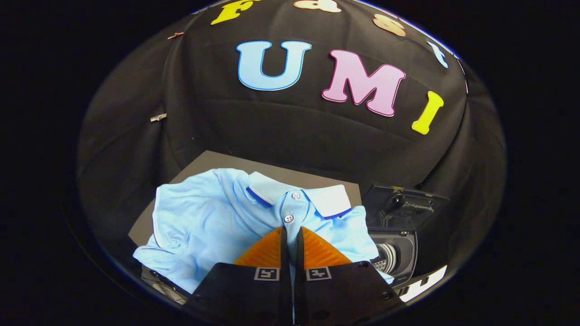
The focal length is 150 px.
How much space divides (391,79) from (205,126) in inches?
39.40

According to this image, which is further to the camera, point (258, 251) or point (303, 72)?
point (303, 72)

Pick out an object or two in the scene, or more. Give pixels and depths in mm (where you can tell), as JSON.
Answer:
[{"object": "open washing machine", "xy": [398, 246], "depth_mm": 410}, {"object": "light blue polo shirt", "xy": [213, 217]}]

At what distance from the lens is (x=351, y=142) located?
0.695m

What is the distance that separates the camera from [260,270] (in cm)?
6.4

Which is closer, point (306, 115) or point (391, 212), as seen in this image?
point (391, 212)

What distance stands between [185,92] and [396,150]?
124.3 cm

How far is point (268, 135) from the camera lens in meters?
0.724

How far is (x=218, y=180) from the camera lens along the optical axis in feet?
0.659

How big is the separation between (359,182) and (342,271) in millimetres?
894

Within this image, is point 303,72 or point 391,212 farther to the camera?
point 303,72

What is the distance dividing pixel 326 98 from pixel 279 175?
1.578ft

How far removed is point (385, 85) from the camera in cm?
45.8

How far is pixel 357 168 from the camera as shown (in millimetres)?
795

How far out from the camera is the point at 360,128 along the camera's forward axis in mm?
635

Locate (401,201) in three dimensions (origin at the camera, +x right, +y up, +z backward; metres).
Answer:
(0.290, -0.099, -0.310)

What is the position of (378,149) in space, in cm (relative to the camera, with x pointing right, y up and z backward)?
(45.4, 12.1, -69.6)

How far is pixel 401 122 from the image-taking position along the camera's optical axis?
56.5cm
